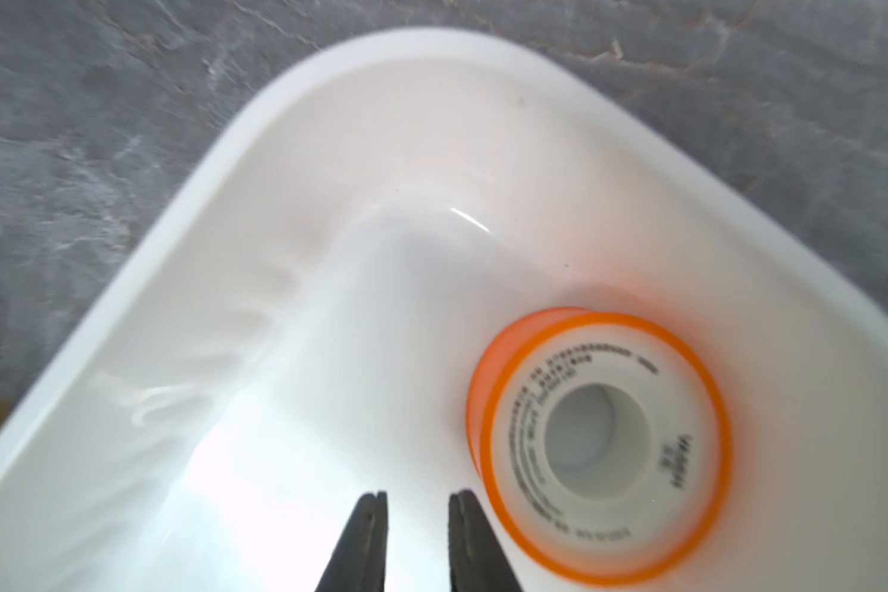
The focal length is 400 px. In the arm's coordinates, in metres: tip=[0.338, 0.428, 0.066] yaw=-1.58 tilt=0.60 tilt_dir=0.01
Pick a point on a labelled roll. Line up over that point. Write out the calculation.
Labelled roll: at (601, 447)
Where the gripper would land: (420, 465)
Offset right in the image: about 0.058 m
Offset up in the image: about 0.007 m
Image right, in the arm's axes = (cos(yaw), sin(yaw)) = (cos(-1.58), sin(-1.58)) = (-0.009, -1.000)
Image up, in the arm's axes = (-sin(yaw), cos(yaw)) = (1.000, -0.009)
Move = offset right * image right + offset up * image up = 0.058 * (-0.009, -1.000) + 0.007 * (1.000, -0.009) = (0.006, -0.058) m
New position = tip + move = (0.338, 0.428) + (0.006, -0.058) = (0.344, 0.370) m
Distance to move = sqrt(0.006^2 + (-0.058)^2) = 0.058 m
Lined up before the move (within 0.02 m)? 0.058 >= 0.02, so no
